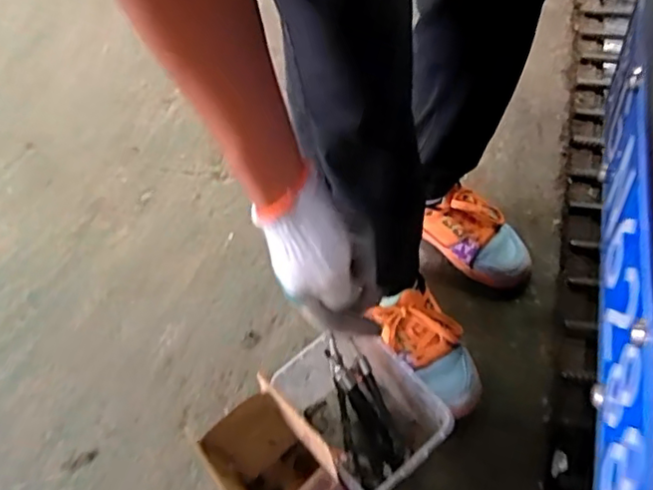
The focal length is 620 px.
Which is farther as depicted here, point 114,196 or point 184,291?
point 114,196

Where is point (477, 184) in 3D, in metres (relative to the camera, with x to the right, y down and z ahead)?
(0.259, -0.104, 1.041)

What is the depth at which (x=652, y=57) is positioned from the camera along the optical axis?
45.7 centimetres

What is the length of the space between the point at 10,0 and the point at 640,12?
54.37 inches

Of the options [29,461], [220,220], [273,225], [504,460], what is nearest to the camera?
[273,225]

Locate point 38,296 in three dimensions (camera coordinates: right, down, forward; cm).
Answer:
(-46.2, 8.4, 103.5)

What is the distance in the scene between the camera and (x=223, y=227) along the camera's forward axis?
1.054m

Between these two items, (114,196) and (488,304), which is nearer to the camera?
(488,304)

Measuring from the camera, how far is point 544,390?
846 millimetres

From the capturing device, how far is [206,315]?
976 millimetres

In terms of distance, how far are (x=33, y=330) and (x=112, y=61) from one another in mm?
591

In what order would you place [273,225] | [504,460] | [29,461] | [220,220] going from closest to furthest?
[273,225] < [504,460] < [29,461] < [220,220]

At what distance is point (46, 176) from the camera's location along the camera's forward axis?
1162 millimetres

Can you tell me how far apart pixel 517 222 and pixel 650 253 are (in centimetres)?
65.1

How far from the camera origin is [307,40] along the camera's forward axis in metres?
0.510

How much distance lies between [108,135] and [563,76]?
2.820 feet

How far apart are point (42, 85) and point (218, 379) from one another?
73.5cm

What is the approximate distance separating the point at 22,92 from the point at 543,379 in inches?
43.66

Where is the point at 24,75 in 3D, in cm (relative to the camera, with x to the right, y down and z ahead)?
(-59.8, -33.7, 128.9)

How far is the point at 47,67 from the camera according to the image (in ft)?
4.260

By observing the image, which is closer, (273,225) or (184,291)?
(273,225)

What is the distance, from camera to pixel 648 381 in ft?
1.110

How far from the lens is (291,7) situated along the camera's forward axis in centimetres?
50.1
